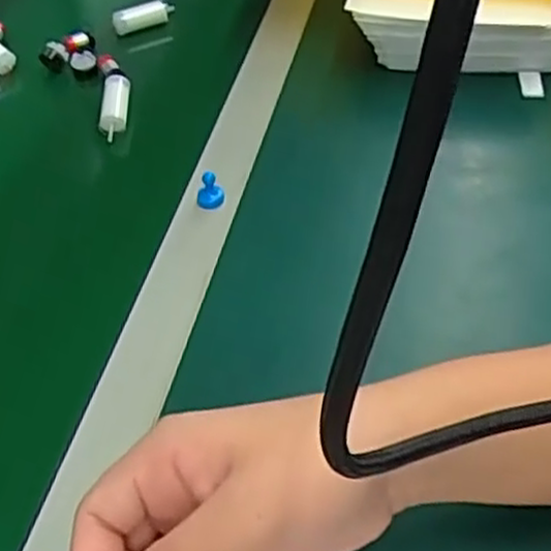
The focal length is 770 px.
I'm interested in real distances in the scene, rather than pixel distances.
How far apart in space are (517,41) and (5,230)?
523mm

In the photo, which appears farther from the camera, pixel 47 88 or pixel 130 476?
pixel 47 88

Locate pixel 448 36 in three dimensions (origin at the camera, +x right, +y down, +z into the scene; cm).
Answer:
(2.4, -3.3, 10.8)

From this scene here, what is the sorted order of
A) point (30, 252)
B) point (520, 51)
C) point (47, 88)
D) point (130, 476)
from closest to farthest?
point (130, 476) → point (520, 51) → point (47, 88) → point (30, 252)

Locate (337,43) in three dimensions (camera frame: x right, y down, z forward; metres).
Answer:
(0.049, -0.183, 0.605)

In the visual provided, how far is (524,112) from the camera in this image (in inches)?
23.59

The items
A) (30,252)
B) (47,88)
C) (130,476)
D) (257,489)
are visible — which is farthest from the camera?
(30,252)

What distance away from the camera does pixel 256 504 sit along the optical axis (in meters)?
0.266

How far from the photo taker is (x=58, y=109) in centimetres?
69.4

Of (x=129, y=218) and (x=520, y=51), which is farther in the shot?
(x=129, y=218)

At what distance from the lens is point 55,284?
2.632 ft

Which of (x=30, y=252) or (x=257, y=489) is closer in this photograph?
(x=257, y=489)

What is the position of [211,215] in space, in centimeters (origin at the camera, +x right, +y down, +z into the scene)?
(-4.5, -4.2, 53.7)

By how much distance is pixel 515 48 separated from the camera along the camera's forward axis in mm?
599

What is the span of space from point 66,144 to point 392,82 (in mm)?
307

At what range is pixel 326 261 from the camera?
517 millimetres

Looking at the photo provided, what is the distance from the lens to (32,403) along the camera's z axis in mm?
825

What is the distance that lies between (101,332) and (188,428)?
53.6 cm

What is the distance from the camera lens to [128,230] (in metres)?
0.760

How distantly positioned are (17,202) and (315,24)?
0.360 m

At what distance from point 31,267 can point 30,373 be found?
11.8 centimetres

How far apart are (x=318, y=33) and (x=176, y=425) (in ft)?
1.314

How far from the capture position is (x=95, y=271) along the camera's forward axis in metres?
0.789
